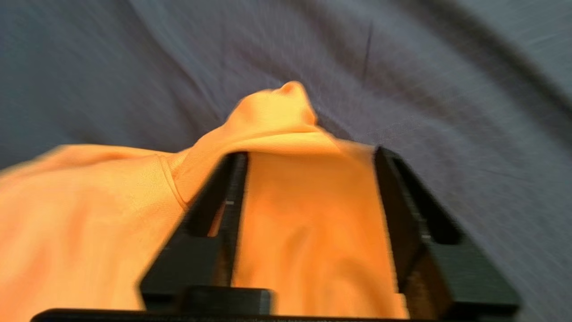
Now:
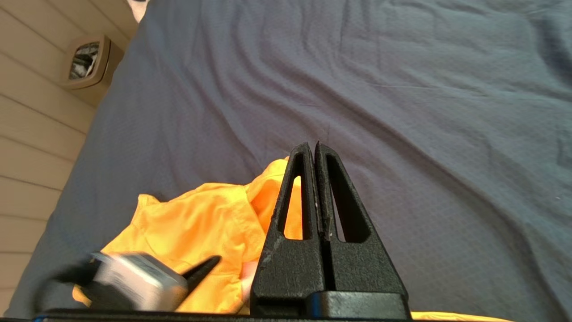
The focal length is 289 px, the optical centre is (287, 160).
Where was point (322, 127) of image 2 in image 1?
[356, 29]
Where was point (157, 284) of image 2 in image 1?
out of view
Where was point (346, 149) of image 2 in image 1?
[407, 82]
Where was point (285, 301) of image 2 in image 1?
on the gripper
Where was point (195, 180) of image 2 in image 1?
[51, 137]
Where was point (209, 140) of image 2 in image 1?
[85, 42]
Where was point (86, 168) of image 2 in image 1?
out of view
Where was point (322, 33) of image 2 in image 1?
out of view
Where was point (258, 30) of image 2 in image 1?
out of view
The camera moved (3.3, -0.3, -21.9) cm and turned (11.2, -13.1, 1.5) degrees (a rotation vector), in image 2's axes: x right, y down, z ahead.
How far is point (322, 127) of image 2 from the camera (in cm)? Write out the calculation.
Match in image 1: (356, 29)
Lens distortion: small
Corrected for the turn = (356, 29) rotated by (-11.2, 13.1, -1.5) degrees = (421, 82)
Parallax in x = 421 - 322 = 99 px
Pixels from centre = 421 - 287 = 134 px
Depth = (focal length * move right - pixels from centre * move ahead) / parallax = (289 * 3.3 - 134 * (-21.9)) / 99 = (953.7 - (-2934.6)) / 99 = 3888.3 / 99 = 39.3 cm
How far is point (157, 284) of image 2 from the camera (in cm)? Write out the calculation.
Match in image 1: out of view, so can't triangulate
Depth ≈ 15.0 cm
